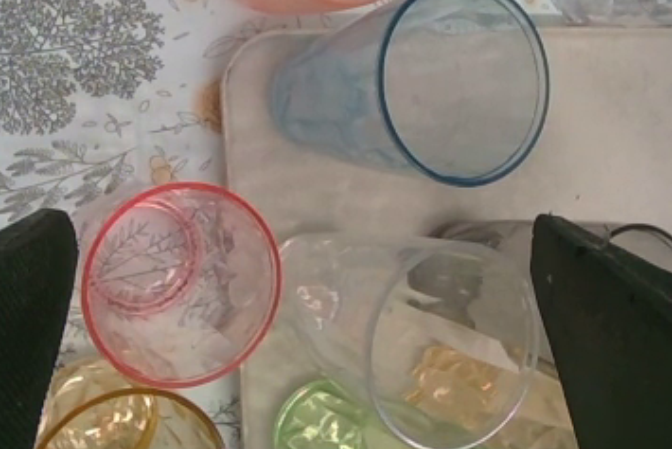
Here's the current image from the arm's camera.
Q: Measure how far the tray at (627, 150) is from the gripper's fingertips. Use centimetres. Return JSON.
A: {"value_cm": 43.7}
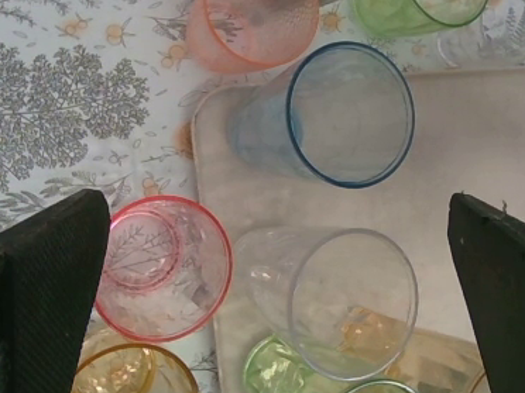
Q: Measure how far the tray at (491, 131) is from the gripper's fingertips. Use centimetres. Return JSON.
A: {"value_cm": 43.6}
